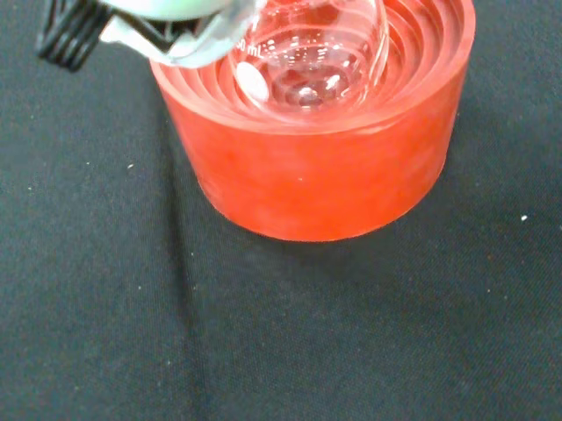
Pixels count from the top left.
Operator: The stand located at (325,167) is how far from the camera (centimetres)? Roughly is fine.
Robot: 14 centimetres
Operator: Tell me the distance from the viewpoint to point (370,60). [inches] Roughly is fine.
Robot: 6 inches
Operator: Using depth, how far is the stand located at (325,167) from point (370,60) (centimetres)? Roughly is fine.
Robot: 4 centimetres
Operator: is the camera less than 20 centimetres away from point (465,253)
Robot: Yes
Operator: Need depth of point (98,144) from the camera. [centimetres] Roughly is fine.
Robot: 21 centimetres
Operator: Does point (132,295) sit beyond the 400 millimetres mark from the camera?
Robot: No
